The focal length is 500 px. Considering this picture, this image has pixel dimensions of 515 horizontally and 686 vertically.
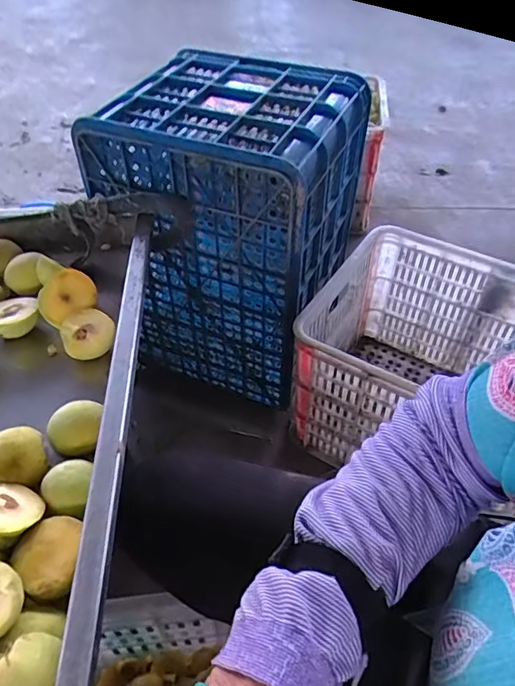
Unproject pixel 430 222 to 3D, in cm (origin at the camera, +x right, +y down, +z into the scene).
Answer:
(44.0, -30.7, 127.8)

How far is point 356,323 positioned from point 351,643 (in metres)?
0.75

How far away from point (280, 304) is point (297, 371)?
0.11m

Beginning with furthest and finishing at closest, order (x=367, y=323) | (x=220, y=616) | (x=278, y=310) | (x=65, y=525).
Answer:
(x=367, y=323) > (x=278, y=310) > (x=220, y=616) > (x=65, y=525)

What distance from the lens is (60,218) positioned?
0.63 meters

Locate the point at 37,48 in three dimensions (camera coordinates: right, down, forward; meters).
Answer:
(-0.859, -1.148, 1.962)

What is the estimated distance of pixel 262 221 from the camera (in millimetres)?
666

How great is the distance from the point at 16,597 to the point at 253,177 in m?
0.50

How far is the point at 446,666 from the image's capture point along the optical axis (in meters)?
0.27

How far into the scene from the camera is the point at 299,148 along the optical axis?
0.62 m

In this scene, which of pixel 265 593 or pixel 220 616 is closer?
pixel 265 593

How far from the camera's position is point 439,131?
4.301 ft

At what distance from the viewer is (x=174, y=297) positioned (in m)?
0.84

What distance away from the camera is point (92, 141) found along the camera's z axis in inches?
26.70

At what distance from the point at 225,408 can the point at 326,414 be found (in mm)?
222

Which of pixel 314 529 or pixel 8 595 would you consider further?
pixel 8 595

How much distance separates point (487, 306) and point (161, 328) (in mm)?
573

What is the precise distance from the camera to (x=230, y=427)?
931 mm

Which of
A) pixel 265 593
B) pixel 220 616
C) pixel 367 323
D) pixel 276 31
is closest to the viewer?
pixel 265 593

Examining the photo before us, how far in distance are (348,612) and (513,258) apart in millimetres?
1134

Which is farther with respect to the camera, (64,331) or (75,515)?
(64,331)

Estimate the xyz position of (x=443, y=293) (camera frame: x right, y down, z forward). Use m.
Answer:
(0.333, -0.088, 0.898)

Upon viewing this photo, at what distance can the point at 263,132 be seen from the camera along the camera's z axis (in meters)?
0.66
